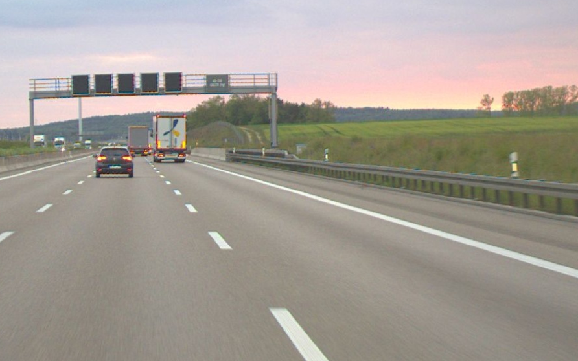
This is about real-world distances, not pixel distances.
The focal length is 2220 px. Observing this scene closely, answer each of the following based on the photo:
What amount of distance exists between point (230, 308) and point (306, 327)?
2.16 metres

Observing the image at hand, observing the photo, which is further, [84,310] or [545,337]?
[84,310]

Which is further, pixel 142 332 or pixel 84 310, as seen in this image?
pixel 84 310

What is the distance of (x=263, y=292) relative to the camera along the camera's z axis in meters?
21.9

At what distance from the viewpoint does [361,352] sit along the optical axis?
15.8 metres

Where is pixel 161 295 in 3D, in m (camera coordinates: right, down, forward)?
(-1.23, 1.10, 21.35)

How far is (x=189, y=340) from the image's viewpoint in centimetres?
1676

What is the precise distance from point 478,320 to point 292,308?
185cm

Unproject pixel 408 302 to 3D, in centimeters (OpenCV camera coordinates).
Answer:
(110, 112, 2067)

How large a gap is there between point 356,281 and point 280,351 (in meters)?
8.16

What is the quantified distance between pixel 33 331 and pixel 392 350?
10.5 feet

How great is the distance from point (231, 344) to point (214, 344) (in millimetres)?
118

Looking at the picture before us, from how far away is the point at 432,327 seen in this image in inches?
710

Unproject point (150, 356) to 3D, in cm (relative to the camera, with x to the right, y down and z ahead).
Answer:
(-97, 123, 1552)

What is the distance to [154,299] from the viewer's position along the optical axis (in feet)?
68.6

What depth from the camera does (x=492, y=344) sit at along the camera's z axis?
16.7m

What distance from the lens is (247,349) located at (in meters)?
16.1

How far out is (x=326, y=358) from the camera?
50.6 feet

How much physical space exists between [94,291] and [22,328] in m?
4.29

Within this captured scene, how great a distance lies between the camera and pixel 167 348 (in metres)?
16.0
